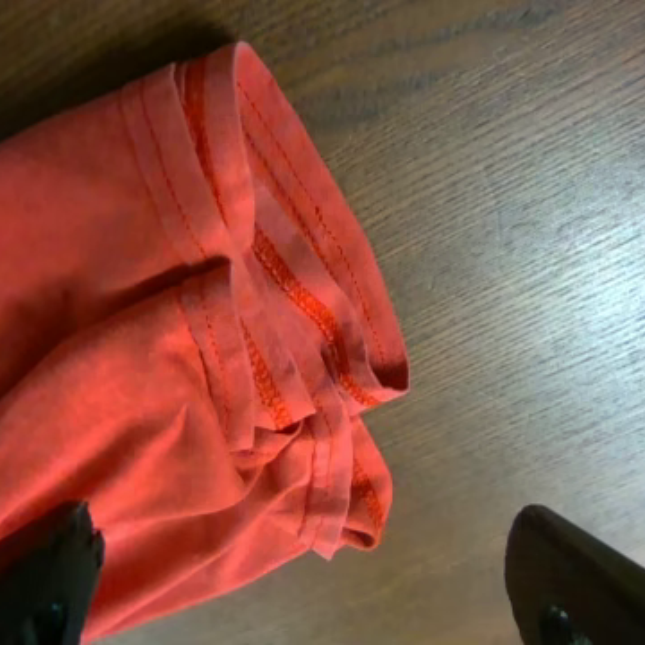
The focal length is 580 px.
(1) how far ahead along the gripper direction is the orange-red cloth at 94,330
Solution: 69mm
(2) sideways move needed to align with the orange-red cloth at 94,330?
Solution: 56mm to the left
